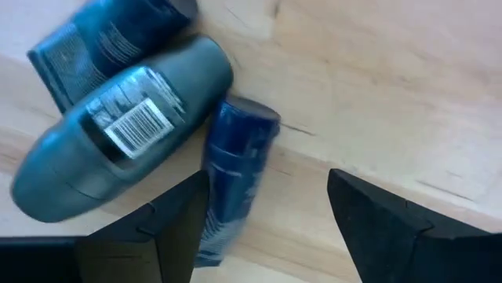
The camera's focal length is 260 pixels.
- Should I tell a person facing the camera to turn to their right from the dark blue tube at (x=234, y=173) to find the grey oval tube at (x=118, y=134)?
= yes
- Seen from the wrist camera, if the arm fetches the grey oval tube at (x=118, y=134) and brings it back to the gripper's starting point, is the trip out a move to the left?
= yes
